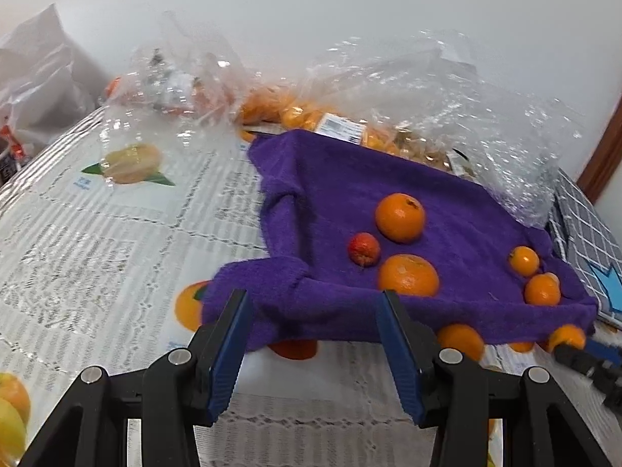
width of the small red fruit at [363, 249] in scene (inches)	0.9
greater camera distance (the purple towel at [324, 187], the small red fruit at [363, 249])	purple towel
